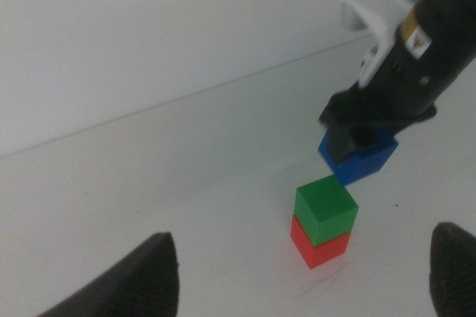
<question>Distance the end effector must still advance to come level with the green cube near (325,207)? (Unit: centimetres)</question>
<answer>28.9 centimetres</answer>
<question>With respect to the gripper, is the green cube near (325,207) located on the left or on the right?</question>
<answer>Right</answer>
